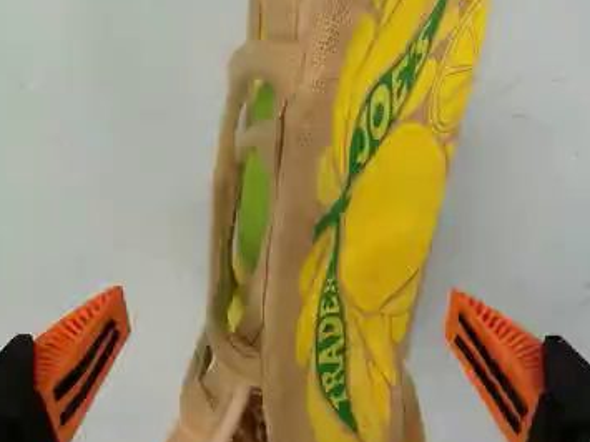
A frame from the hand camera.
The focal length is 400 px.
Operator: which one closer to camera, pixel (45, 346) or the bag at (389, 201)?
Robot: pixel (45, 346)
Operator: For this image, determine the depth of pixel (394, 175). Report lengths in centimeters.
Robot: about 29.6 centimeters
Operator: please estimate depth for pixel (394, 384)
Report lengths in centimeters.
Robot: about 34.0 centimeters
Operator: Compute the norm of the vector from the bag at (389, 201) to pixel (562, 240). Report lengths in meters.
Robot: about 0.270 meters
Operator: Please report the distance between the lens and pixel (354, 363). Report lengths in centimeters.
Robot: about 28.5 centimeters
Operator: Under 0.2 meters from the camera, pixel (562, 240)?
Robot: no
